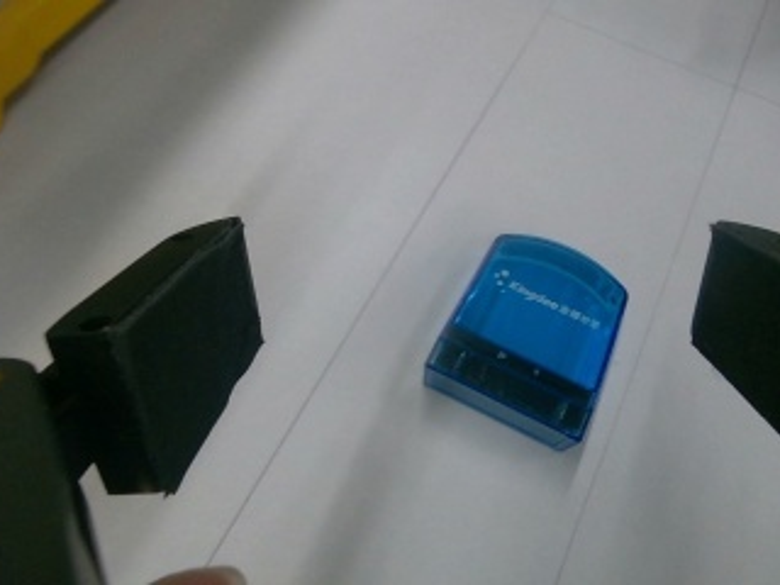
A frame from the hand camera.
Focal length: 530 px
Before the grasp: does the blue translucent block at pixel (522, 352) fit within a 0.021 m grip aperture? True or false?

false

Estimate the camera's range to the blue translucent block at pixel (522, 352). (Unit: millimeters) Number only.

158

